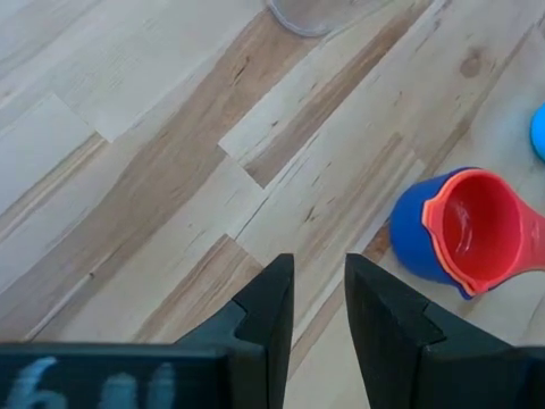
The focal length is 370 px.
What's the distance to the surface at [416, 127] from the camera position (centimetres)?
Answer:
30.2
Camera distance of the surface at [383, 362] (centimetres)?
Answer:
7.4
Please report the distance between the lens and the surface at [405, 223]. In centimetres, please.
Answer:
25.8
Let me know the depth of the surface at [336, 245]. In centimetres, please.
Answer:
27.1
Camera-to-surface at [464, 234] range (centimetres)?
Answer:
28.0
